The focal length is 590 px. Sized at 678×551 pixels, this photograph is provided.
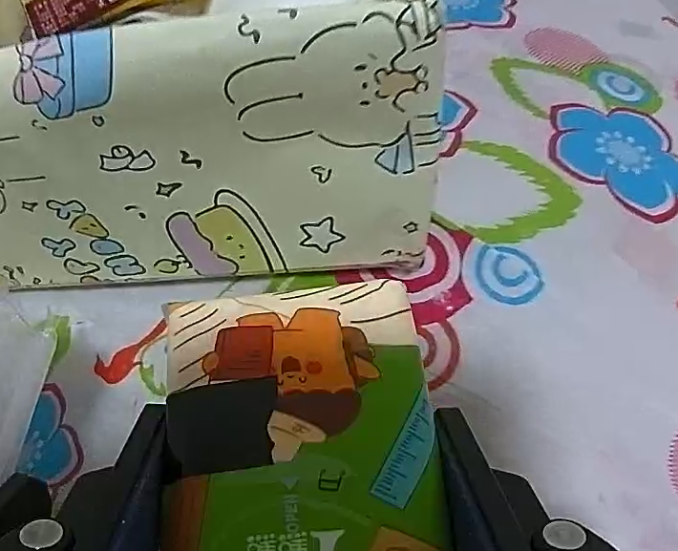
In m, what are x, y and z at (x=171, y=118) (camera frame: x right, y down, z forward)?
(-0.043, -0.041, 0.144)

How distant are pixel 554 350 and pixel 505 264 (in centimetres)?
3.9

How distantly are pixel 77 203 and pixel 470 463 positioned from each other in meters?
0.132

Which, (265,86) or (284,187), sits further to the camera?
(284,187)

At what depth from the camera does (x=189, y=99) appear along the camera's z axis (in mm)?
140

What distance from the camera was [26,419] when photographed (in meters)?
0.128

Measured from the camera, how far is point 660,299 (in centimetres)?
19.6

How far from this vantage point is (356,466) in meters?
0.098

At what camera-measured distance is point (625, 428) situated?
6.47 inches

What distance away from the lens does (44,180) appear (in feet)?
0.501

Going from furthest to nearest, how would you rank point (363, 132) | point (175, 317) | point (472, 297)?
point (472, 297) > point (363, 132) > point (175, 317)

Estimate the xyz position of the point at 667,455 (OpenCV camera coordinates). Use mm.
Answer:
(103, 55, 157)

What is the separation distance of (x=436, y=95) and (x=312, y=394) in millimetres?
87

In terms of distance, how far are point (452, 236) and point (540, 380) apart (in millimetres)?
66

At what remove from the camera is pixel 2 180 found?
0.151 m

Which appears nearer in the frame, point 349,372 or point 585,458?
point 349,372

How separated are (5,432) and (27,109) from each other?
82 millimetres

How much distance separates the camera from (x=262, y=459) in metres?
0.099

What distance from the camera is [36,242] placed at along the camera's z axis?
0.175m

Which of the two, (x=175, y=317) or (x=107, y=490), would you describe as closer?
(x=107, y=490)

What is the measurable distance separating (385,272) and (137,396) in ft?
0.305

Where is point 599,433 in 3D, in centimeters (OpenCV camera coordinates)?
(8.0, 4.8, 16.4)

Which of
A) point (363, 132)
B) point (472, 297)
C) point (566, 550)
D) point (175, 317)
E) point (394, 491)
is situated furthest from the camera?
point (472, 297)
